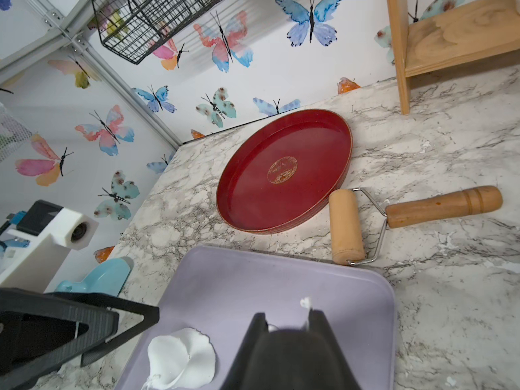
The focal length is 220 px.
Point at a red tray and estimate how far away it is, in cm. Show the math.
Position in the image: (284, 172)
Edge pixels: (227, 223), (345, 121)
Apparent size = √((345 - 227)² + (223 - 121)²) = 156 px
Real size ≈ 29.6 cm
Distance from the camera = focal length × real size / apparent size = 220 × 29.6 / 156 = 41.7 cm
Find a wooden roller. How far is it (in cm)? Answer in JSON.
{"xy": [480, 199], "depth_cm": 24.3}
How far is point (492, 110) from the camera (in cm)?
32.8
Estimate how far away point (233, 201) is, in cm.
48.8
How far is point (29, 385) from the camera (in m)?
0.13
